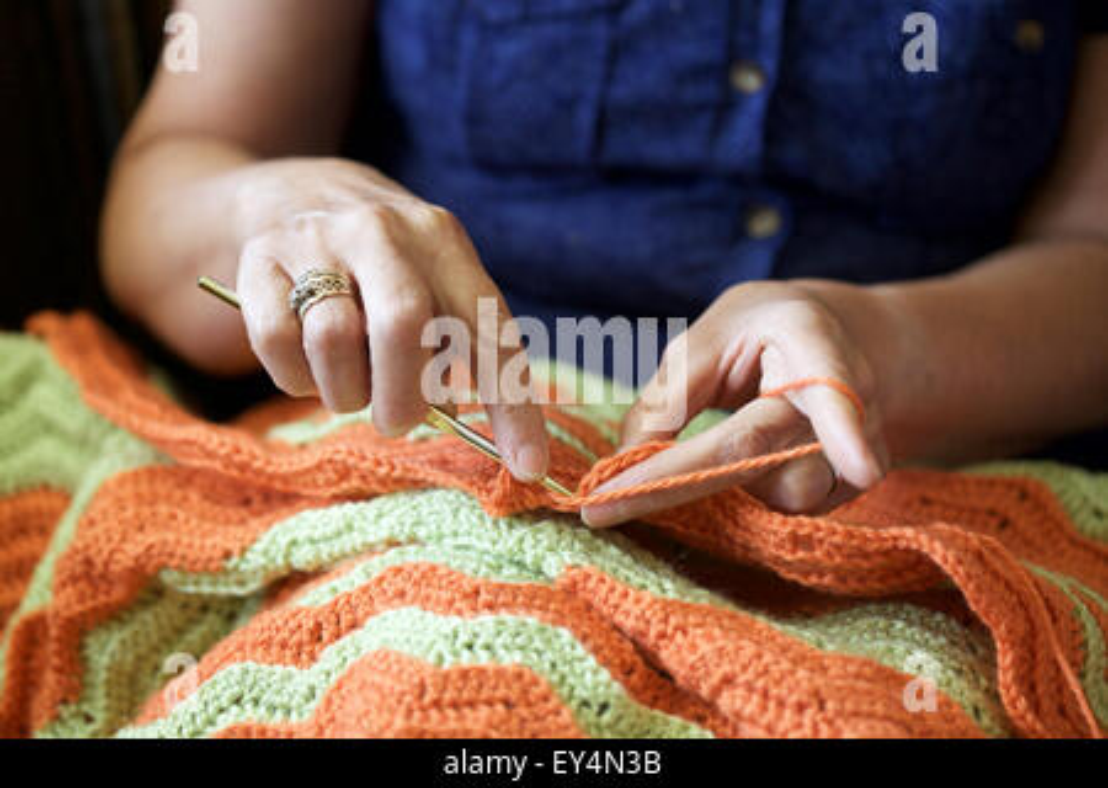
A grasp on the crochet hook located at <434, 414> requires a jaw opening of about 5 mm.
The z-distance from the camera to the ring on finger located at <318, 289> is 481 mm.
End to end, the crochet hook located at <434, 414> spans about 139 mm.
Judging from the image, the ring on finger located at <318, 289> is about 20 mm long.
